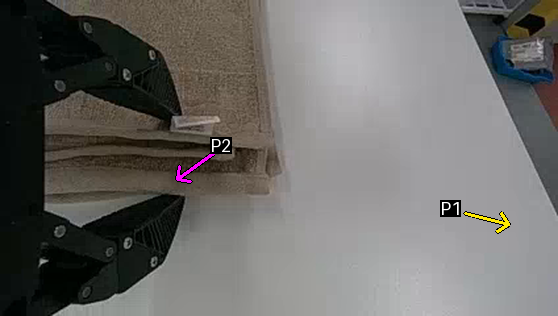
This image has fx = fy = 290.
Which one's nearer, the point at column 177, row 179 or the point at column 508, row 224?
The point at column 177, row 179
